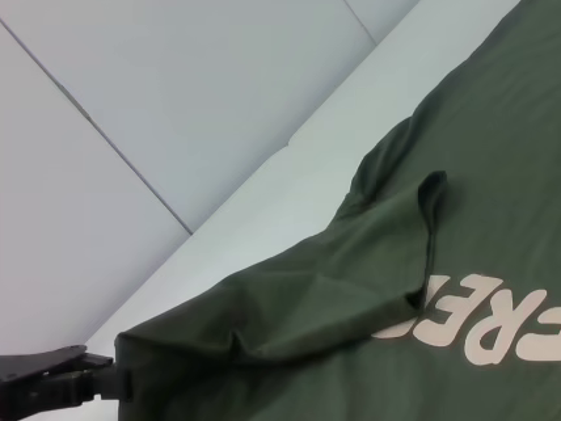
**Looking at this photo, what's the depth of pixel (216, 239)? Answer in centimeters. Round it. Number only.**
90

**how far is it pixel (38, 294) to pixel (108, 285)
Answer in centimeters. Round it. Number only.**
8

**How far off is pixel (214, 120) from whoever took this picture? Answer in centimeters. Round it. Number only.**
102

**Taking depth into account, what's the distance between pixel (471, 71) and pixel (222, 293)? Answer in centimeters. Round it. Number only.**
34

**distance from pixel (214, 120) to pixel (216, 239)? Answer in centimeters. Round it. Number only.**
20

